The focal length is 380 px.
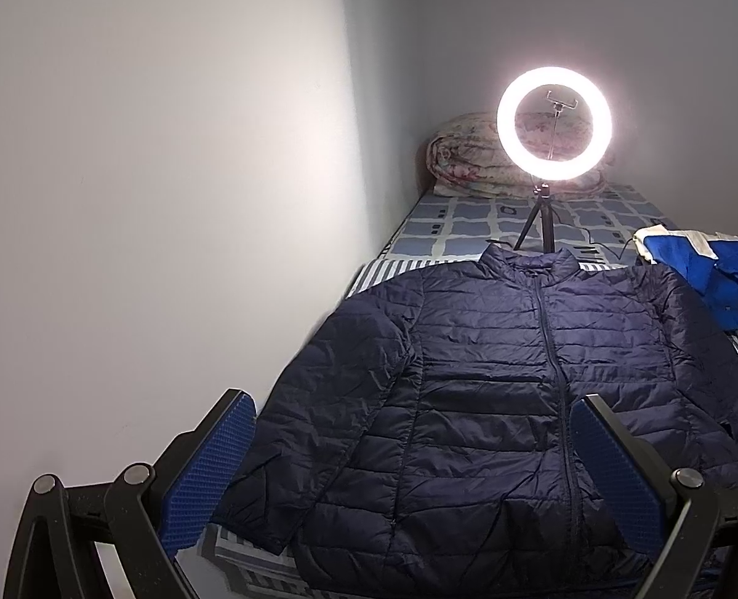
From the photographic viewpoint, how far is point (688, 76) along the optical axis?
3.955 feet

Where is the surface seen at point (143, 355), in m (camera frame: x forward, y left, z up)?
(0.339, 0.233, -0.058)

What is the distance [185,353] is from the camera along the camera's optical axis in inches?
15.68

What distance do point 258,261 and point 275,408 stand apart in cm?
21.7

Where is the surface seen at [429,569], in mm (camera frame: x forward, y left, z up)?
(295, -50, -260)

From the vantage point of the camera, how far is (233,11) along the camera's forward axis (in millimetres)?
371

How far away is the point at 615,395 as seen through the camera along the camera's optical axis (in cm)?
44.5

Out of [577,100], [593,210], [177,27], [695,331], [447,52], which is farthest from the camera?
[447,52]

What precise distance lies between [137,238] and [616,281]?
0.855 metres

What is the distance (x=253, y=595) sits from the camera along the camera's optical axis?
0.389 meters

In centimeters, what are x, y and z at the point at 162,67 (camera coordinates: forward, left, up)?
(30.2, 22.6, 23.8)

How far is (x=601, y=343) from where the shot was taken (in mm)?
551

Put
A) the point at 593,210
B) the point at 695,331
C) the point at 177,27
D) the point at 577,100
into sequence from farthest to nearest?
the point at 593,210 > the point at 577,100 > the point at 695,331 > the point at 177,27

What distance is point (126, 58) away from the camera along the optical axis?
0.254 meters

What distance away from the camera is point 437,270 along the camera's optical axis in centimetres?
83.6

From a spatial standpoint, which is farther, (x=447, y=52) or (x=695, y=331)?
(x=447, y=52)

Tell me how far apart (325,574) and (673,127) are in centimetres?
230.6

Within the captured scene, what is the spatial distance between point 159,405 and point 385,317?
1.384ft

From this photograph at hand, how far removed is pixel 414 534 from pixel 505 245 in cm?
83.1

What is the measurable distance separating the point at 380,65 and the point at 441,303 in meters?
0.704

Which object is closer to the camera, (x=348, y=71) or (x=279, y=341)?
(x=279, y=341)

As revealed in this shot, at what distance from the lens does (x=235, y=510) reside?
38.6 centimetres

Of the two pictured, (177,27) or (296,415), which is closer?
(177,27)
